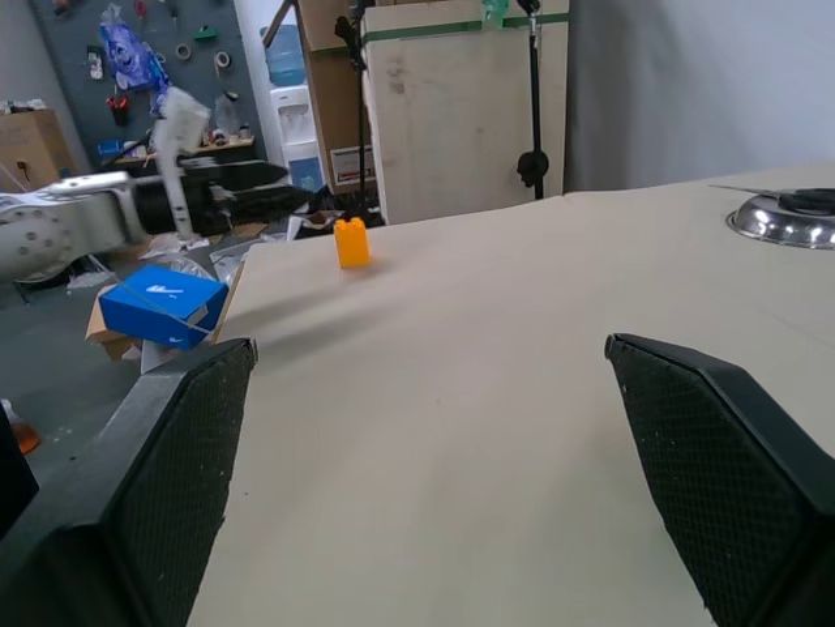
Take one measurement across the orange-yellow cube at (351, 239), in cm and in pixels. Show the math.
Physical size ≈ 4.7 cm
Opposite edges: (348, 222), (356, 267)
Apparent size = √((356 − 348)² + (267 − 222)²) = 46 px
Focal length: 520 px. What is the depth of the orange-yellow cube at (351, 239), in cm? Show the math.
Depth = focal length × physical size ÷ apparent size = 520 × 4.7 ÷ 46 = 53.1 cm
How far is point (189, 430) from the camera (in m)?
0.07
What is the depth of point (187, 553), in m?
0.07
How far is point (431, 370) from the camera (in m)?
0.35
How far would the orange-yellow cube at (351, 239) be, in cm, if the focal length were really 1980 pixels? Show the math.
Depth = focal length × physical size ÷ apparent size = 1980 × 4.7 ÷ 46 = 202.3 cm
